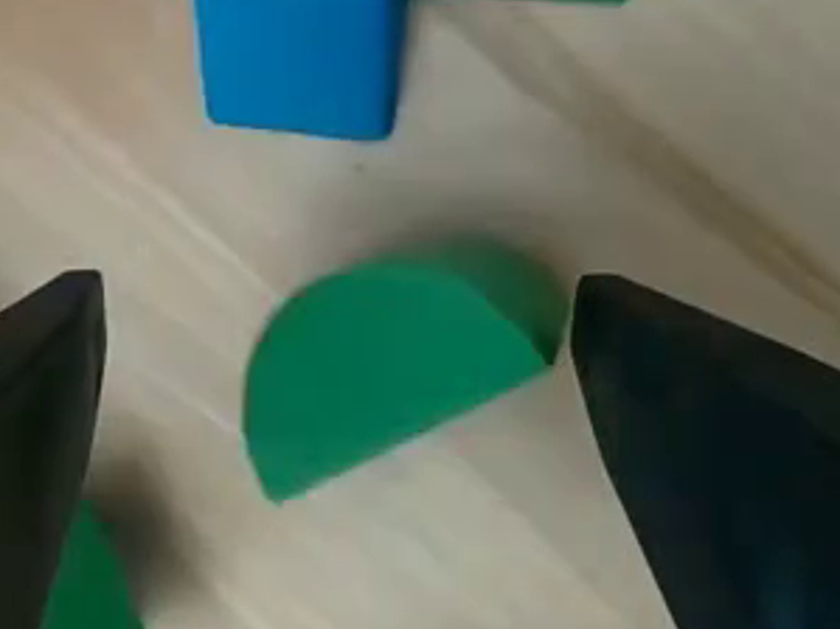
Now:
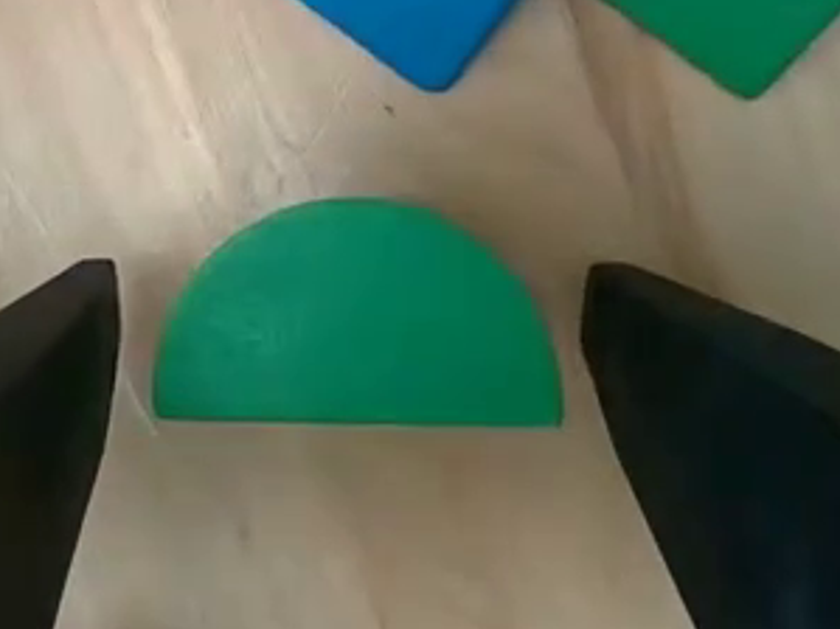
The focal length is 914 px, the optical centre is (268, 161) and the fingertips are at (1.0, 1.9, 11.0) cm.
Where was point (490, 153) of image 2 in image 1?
[451, 158]
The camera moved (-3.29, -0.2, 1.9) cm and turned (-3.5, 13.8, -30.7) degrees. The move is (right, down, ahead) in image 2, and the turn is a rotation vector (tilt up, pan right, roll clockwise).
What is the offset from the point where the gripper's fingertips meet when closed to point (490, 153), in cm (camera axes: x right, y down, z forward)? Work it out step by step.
Match in image 1: (451, 158)
Lens distortion: small
With the camera's turn undone = (451, 158) rotated by (3.5, -13.8, 30.7) degrees = (230, 140)
Disparity in x = 230 - 490 = -260 px
Pixels from centre = 230 - 268 = -38 px
Depth = (focal length · move right - pixels from centre · move ahead) / disparity = (914 · (-3.29) - (-38) · 1.9) / (-260) = (-3007.06 - (-72.2)) / (-260) = -2934.86 / (-260) = 11.3 cm
Right of the camera = (x - centre x) · depth / focal length = (490 - 268) · 11.3 / 914 = 2.7 cm
Down from the camera = (y - centre y) · depth / focal length = (153 - 161) · 11.3 / 914 = -0.1 cm
From the fingertips = (right, down, depth) - fingertips = (2.7, -0.1, 11.3) - (1.0, 1.9, 11.0) = (1.7, -2.0, 0.3) cm
Is that point where the fingertips would close? maybe
